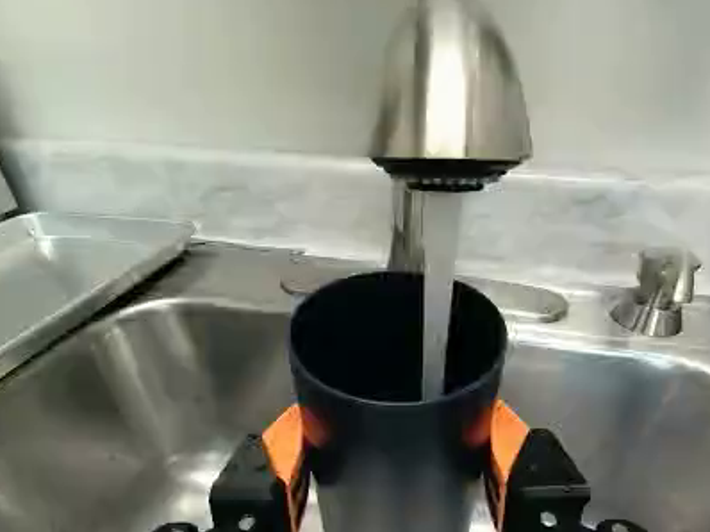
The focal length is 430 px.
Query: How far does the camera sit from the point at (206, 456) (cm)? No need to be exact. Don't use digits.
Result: forty-five centimetres
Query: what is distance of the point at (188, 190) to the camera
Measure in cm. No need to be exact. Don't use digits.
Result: fifty-one centimetres
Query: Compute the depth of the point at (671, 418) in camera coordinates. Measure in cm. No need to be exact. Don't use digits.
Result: twenty-nine centimetres
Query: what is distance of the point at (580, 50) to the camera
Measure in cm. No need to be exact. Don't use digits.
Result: thirty-seven centimetres
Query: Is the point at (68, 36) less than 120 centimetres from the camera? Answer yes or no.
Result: yes
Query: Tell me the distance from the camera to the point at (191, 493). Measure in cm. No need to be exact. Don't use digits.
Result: forty-three centimetres
